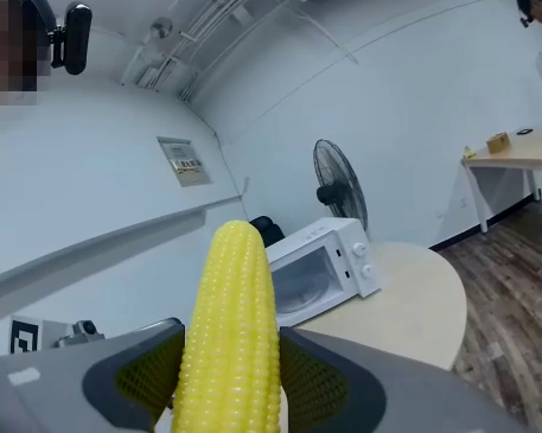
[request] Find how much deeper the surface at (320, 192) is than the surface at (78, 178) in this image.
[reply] ~741 millimetres.
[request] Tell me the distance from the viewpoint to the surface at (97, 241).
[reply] ~716 millimetres.
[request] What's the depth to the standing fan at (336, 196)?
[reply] ~1371 millimetres.
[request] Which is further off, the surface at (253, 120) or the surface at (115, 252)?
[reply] The surface at (253, 120).
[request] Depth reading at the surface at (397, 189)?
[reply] ~1644 millimetres.
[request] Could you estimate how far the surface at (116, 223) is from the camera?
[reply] ~793 millimetres.
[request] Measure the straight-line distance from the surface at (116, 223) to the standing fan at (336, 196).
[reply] ~1496 millimetres.
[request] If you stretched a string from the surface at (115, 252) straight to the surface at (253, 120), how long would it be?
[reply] ~1908 millimetres.
